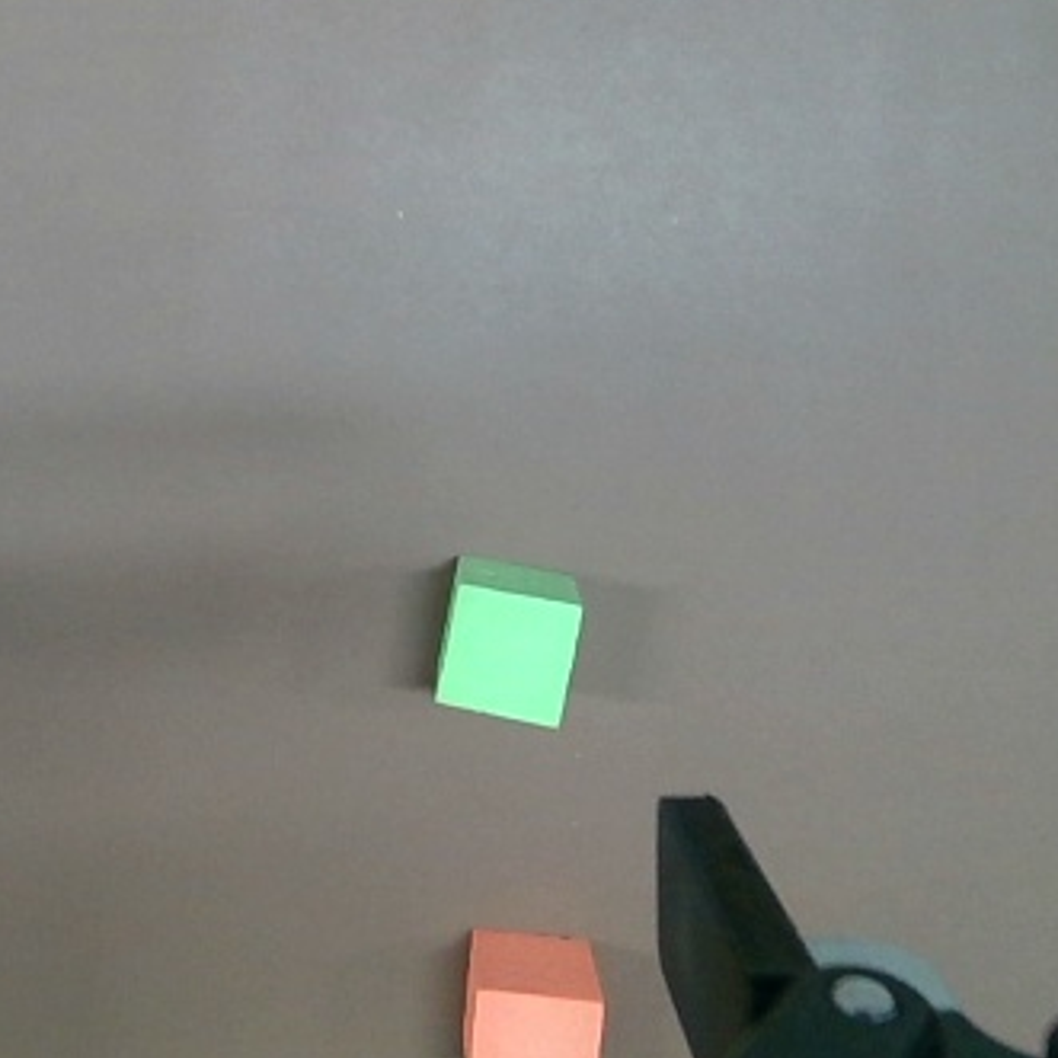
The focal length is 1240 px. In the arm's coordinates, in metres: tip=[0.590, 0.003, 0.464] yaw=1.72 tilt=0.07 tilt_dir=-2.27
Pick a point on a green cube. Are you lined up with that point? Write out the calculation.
Green cube: at (516, 618)
Going straight down, the gripper lands at: (389, 422)
Gap right in the image ≈ 0.060 m
Gap up in the image ≈ -0.088 m
Image right, in the arm's axes = (cos(yaw), sin(yaw)) = (cos(1.72), sin(1.72)) = (-0.149, 0.989)
Image up, in the arm's axes = (-sin(yaw), cos(yaw)) = (-0.989, -0.149)
Move = gap right × image right + gap up × image up = 0.060 × (-0.149, 0.989) + (-0.088) × (-0.989, -0.149) = (0.078, 0.072) m
New position = tip + move = (0.590, 0.003) + (0.078, 0.072) = (0.668, 0.075) m
Distance to move = √(0.078² + 0.072²) = 0.106 m
Lined up (within 0.02 m)? 0.106 ≥ 0.02, so no
